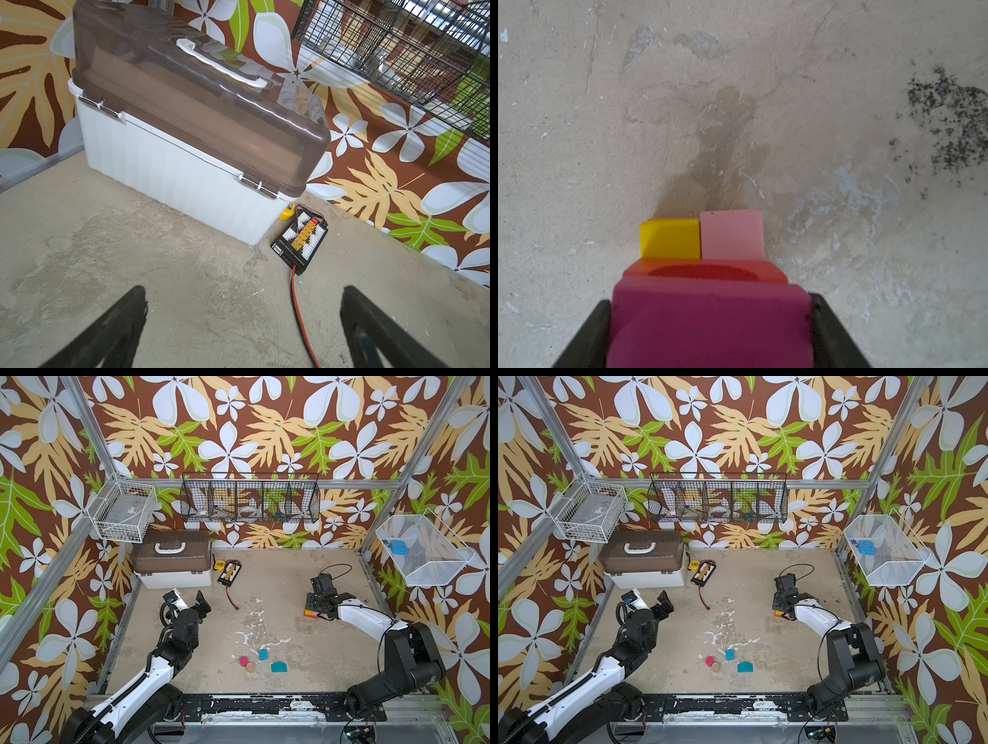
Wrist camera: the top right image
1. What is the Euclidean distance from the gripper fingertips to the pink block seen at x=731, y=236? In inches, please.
2 inches
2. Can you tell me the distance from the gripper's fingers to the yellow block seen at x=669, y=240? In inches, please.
2 inches
